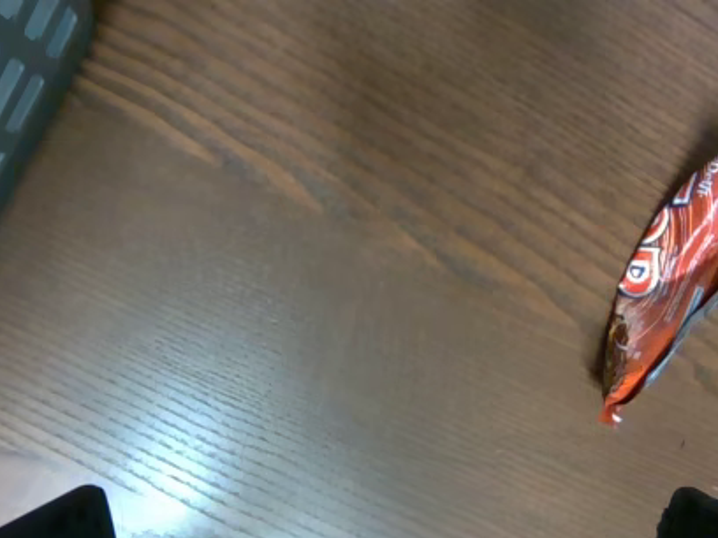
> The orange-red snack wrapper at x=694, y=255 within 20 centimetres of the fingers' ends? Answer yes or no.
No
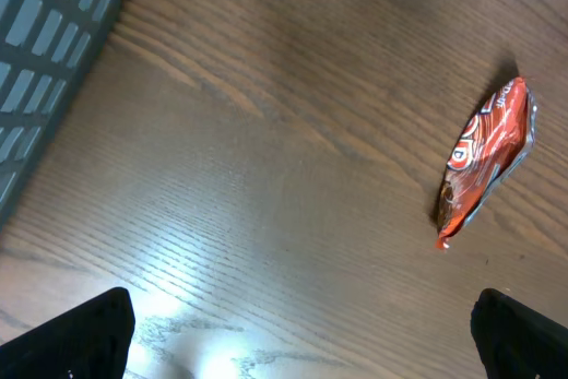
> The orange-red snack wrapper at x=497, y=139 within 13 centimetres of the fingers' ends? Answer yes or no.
No
